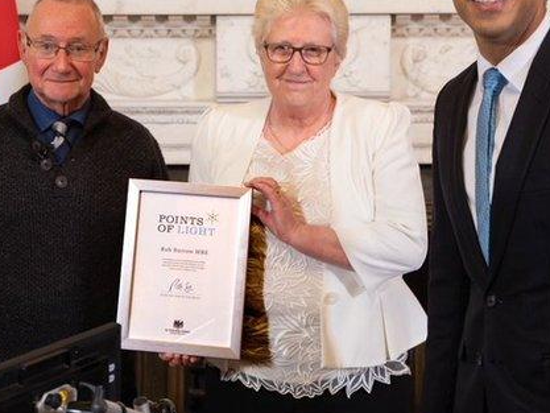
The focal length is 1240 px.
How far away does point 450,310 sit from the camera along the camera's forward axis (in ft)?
6.42

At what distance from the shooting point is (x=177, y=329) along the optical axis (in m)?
2.41

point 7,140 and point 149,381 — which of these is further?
point 149,381

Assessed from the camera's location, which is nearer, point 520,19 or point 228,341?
point 520,19

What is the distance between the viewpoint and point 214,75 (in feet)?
12.7

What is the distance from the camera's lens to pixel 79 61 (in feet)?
8.60

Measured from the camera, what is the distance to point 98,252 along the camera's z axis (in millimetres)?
2620

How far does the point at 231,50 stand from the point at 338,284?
1541mm

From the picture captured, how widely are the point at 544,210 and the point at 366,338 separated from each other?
0.84 metres

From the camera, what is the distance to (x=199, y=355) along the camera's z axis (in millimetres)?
2407

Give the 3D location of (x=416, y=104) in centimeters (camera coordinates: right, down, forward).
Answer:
(43, -32, 393)

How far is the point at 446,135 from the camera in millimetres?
1880

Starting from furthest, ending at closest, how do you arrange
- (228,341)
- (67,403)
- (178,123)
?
1. (178,123)
2. (228,341)
3. (67,403)

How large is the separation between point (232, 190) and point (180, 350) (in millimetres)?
324

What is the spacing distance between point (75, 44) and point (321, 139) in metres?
0.57

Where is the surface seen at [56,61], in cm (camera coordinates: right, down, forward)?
(-46, -31, 259)

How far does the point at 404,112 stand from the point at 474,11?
0.83 meters

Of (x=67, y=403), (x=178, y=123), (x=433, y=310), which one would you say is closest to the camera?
(x=67, y=403)

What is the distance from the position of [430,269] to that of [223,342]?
20.9 inches

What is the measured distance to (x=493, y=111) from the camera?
5.75ft

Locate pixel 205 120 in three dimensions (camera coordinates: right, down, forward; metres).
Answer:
(-0.15, -0.18, 2.58)

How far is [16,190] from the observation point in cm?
260

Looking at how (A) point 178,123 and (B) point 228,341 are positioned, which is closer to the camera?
(B) point 228,341
